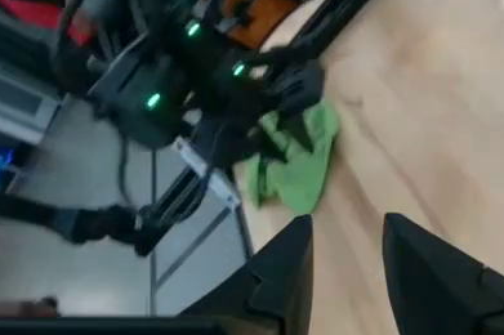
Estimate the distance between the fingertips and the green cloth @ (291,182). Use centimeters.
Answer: approx 41.9 cm
